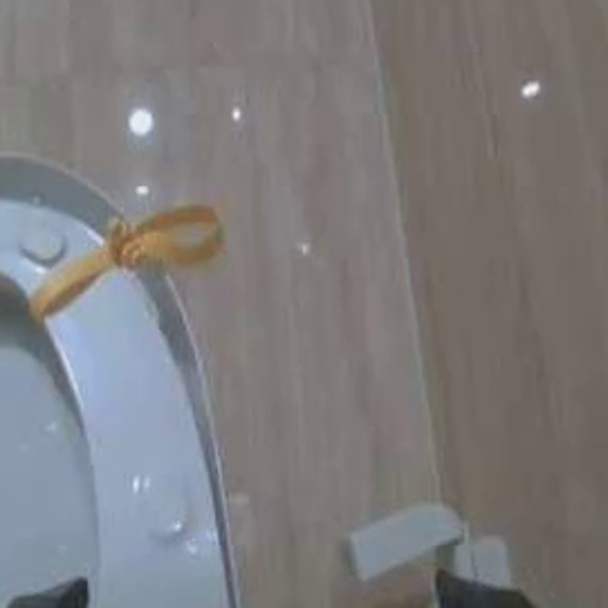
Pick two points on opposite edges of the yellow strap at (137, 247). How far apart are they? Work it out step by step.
Physical size ~ 14.3 cm
Edge pixels: (42, 282), (218, 219)
Apparent size = sqrt((218 - 42)**2 + (282 - 219)**2) = 187 px
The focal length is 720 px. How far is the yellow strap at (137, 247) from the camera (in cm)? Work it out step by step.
Depth = focal length * physical size / apparent size = 720 * 14.3 / 187 = 55.1 cm
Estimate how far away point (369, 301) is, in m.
0.880
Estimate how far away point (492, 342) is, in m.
0.685
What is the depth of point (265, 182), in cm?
91.0
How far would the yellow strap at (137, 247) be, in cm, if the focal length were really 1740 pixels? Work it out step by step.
Depth = focal length * physical size / apparent size = 1740 * 14.3 / 187 = 133.1 cm
